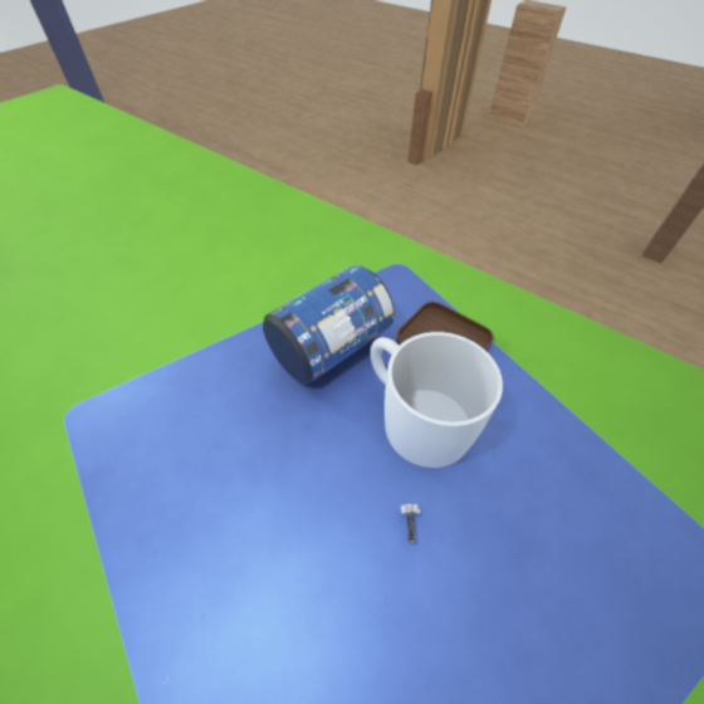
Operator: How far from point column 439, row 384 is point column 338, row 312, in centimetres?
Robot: 11.5
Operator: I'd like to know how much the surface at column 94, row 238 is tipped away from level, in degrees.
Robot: 0
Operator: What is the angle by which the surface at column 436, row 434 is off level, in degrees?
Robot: 89
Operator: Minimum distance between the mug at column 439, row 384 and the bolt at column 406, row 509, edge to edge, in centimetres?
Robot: 3.6
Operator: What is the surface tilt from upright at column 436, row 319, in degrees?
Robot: 90
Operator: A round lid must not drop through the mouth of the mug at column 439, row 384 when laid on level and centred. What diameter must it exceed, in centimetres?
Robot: 8.0
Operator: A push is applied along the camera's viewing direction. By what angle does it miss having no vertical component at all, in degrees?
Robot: 51
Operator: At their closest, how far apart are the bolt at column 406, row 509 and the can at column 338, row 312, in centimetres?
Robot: 13.0
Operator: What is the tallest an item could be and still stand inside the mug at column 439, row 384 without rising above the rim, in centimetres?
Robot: 7.7
